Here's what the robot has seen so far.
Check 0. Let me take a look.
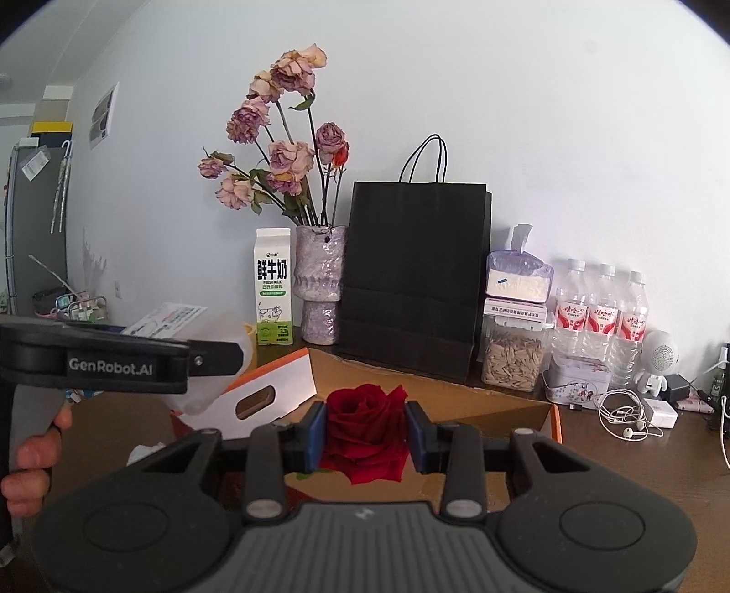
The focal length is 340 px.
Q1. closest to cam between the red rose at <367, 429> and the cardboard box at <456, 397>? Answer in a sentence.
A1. Out of the red rose at <367, 429> and the cardboard box at <456, 397>, closest to the camera is the red rose.

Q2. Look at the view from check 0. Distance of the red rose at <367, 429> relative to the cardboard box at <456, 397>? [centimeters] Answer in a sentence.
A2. The cardboard box at <456, 397> and the red rose at <367, 429> are 26.7 cm apart.

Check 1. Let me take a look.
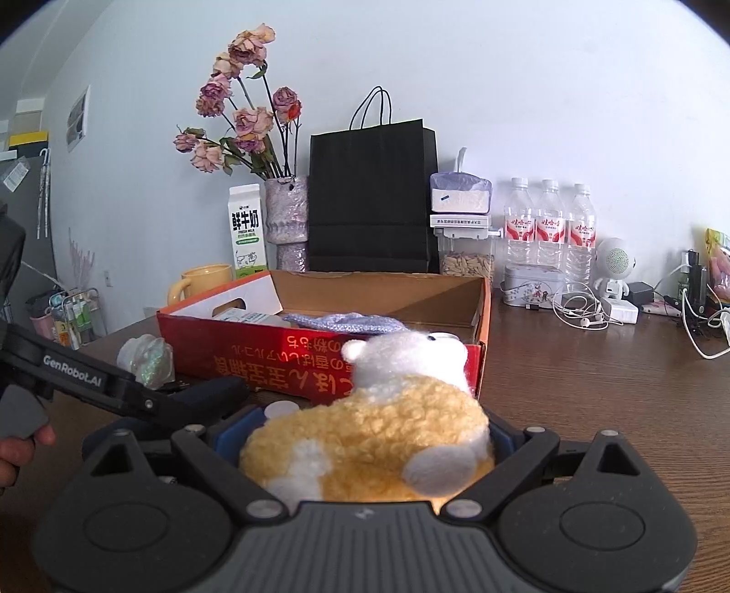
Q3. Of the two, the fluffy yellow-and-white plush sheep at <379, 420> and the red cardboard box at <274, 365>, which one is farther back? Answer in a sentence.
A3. Of the pair the fluffy yellow-and-white plush sheep at <379, 420> and the red cardboard box at <274, 365>, the one farther out is the red cardboard box.

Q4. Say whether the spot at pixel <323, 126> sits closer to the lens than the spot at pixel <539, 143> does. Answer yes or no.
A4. No.

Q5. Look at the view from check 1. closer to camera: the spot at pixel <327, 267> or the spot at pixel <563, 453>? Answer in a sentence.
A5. In the comparison between the spot at pixel <327, 267> and the spot at pixel <563, 453>, the closer to the camera is the spot at pixel <563, 453>.

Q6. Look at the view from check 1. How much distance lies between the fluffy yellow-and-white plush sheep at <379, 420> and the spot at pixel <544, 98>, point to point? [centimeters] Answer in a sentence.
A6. The distance separating the fluffy yellow-and-white plush sheep at <379, 420> and the spot at pixel <544, 98> is roughly 71.2 cm.

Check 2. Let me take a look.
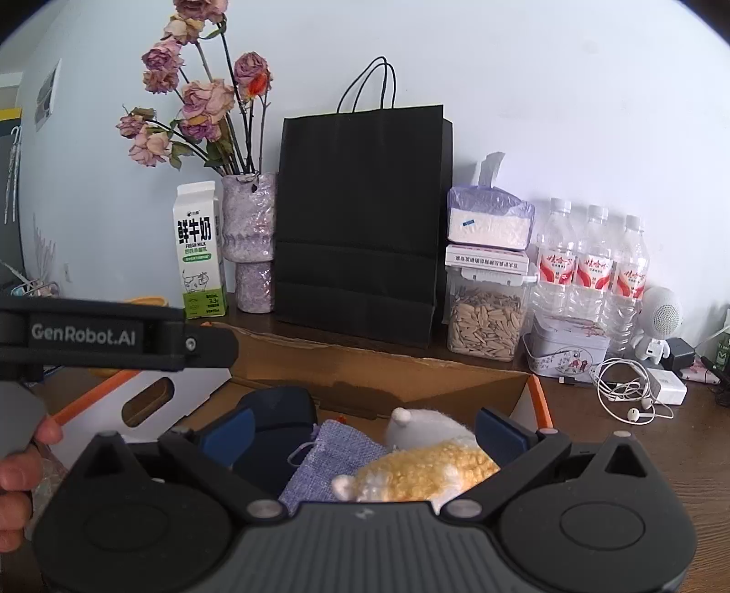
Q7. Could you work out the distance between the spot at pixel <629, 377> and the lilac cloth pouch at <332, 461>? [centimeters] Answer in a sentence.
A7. The distance of the spot at pixel <629, 377> from the lilac cloth pouch at <332, 461> is about 40.7 cm.

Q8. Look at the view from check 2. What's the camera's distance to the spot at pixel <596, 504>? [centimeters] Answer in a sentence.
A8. The spot at pixel <596, 504> lies at roughly 4.8 cm from the camera.

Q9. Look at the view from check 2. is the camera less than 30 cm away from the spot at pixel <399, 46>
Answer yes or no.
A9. No.

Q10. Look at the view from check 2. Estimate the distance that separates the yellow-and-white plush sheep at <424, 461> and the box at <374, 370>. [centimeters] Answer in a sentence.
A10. The segment joining the yellow-and-white plush sheep at <424, 461> and the box at <374, 370> has a length of 14.4 cm.

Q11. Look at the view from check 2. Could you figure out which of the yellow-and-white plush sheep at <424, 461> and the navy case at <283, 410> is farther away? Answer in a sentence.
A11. Between the yellow-and-white plush sheep at <424, 461> and the navy case at <283, 410>, the one lying at greater depth is the navy case.

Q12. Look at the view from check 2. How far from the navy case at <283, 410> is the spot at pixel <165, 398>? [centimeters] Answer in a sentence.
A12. distance from the spot at pixel <165, 398> to the navy case at <283, 410> is roughly 11.9 cm

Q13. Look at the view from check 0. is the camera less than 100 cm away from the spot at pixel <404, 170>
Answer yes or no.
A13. Yes.

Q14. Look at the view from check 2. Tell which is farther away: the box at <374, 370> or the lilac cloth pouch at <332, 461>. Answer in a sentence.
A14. From the camera's viewpoint, the farther of the box at <374, 370> and the lilac cloth pouch at <332, 461> is the box.

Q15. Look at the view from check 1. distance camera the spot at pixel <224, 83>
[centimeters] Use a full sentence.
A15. The camera's distance to the spot at pixel <224, 83> comes out to 48.8 cm.

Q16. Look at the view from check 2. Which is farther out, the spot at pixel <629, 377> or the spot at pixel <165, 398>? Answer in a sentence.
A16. Out of the spot at pixel <629, 377> and the spot at pixel <165, 398>, the one further from the camera is the spot at pixel <629, 377>.

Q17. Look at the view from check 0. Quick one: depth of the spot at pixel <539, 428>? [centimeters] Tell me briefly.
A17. The depth of the spot at pixel <539, 428> is 33.3 cm.

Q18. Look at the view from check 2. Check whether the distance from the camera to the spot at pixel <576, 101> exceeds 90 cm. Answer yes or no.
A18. No.

